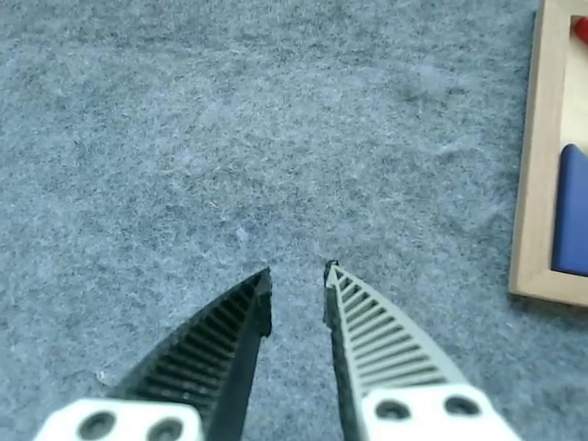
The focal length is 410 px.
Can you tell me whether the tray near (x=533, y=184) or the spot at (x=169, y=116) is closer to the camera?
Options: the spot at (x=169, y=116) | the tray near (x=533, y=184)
the tray near (x=533, y=184)
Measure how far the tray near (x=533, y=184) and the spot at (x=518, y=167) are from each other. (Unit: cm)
1.2 cm.
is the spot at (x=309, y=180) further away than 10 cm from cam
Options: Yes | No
Yes
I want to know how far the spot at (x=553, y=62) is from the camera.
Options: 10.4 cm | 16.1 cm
16.1 cm
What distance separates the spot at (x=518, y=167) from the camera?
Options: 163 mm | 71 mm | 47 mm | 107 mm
163 mm
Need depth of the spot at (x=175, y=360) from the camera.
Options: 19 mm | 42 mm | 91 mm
91 mm
